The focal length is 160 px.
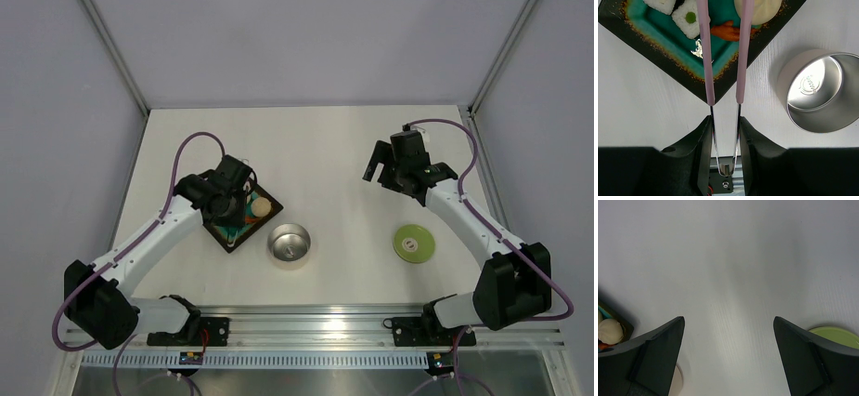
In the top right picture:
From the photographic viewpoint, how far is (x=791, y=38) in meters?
0.24

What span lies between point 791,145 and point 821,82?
0.14 metres

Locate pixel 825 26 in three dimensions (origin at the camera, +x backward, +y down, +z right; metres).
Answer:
(-0.233, -0.109, 0.143)

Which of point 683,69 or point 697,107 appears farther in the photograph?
point 697,107

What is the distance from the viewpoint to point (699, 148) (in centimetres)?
7.6

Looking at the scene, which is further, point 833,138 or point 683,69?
point 833,138

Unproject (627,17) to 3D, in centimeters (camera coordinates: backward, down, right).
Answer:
(-22.0, -11.5, -14.2)

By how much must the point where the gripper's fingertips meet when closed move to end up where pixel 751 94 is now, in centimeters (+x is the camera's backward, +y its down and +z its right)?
(-13.0, -2.7, 4.2)

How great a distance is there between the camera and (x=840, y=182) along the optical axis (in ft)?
0.10

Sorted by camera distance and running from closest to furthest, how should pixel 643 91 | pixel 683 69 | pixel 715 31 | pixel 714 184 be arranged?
pixel 715 31 → pixel 683 69 → pixel 643 91 → pixel 714 184

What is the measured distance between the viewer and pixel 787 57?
253 millimetres

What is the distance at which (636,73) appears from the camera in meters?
0.27

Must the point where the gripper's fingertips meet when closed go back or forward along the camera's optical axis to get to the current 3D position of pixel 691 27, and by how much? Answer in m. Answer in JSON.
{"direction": "forward", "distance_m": 0.060}

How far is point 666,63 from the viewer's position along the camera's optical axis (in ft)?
0.78

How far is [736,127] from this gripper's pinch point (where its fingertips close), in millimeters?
163

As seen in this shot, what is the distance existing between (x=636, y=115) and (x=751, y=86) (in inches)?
8.83

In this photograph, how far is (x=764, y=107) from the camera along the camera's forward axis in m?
0.29

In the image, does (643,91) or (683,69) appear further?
(643,91)

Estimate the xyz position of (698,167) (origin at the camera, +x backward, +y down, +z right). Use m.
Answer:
(-0.065, 0.028, -0.013)

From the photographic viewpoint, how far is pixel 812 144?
0.32 meters

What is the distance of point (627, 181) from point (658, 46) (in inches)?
9.46

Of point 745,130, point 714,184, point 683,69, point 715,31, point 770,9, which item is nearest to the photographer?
point 745,130

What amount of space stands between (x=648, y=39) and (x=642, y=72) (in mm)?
64

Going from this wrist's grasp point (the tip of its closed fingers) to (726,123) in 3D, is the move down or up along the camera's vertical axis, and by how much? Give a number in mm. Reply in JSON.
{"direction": "down", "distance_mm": 26}

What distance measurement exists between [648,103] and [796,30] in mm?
280

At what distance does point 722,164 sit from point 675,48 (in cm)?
25.2

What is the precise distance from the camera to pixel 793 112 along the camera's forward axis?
0.26 meters
